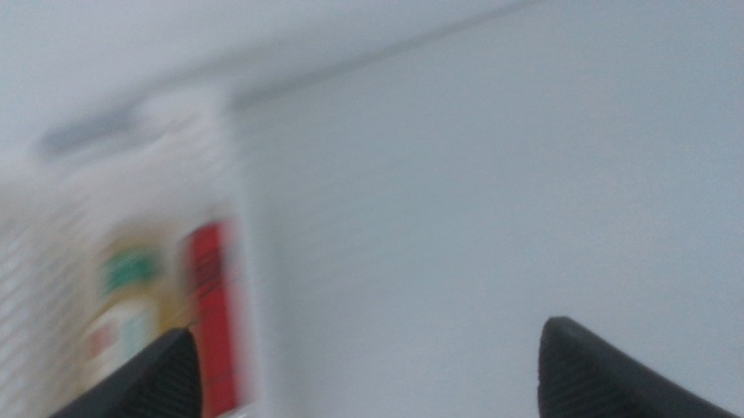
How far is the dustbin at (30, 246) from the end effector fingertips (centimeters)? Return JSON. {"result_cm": 37.9}
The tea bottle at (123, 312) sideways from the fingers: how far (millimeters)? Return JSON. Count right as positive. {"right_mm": -178}
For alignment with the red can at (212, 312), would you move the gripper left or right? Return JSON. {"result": "left"}
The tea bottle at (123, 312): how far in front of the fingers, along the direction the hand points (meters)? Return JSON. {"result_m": 0.274}
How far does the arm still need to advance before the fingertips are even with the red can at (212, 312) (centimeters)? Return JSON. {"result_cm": 25.8}
